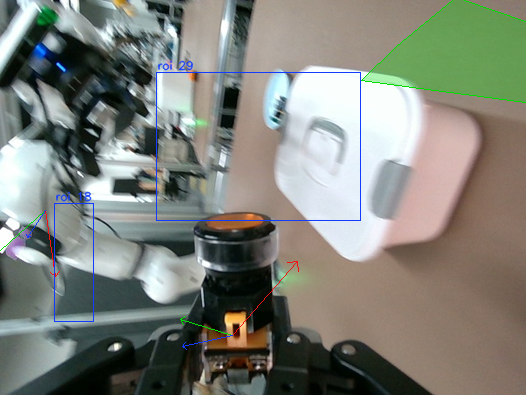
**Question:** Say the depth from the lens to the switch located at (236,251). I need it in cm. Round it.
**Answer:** Around 12 centimeters.

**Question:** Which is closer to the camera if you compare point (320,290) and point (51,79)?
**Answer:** Point (51,79).

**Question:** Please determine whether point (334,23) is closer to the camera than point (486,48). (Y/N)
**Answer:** N.

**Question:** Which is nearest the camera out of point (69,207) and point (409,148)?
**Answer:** Point (409,148).

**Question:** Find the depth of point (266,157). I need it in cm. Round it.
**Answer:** Around 113 centimeters.

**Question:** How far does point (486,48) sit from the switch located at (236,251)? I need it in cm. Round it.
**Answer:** Around 47 centimeters.

